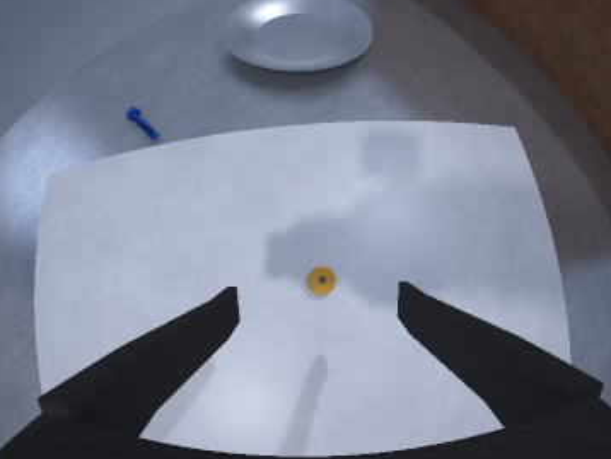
Input: Distance from camera to the bolt @ [135, 116] minus distance to the gear @ [325, 277]: what is it in cm?
Output: Depth difference is 4.6 cm.
Input: The bolt @ [135, 116] is how far from the gear @ [325, 277] in cm?
Output: It's about 28.1 cm.
Input: Guess how far the plate @ [297, 31] is from the lens. (Unit: cm)
Output: Looks like 35.8 cm.
Input: How far does the point at [350, 246] lie from the point of view of this shot in cm?
Output: Depth: 27.6 cm.
Input: the depth at the point at [386, 77] in cm?
Output: The point at [386, 77] sits about 34.1 cm away.
Input: What is the distance between the plate @ [297, 31] and the point at [104, 96], measured point to point in cm?
Output: Best guess: 27.8 cm.
Input: I need the actual distance from the point at [577, 255] to the point at [130, 316], not the on-screen one. (Unit: cm)
Output: Around 52.5 cm, point to point.
Input: Based on this photo, what's the distance between the point at [386, 77] and the point at [372, 94] in cm?
Output: That's roughly 3.9 cm.
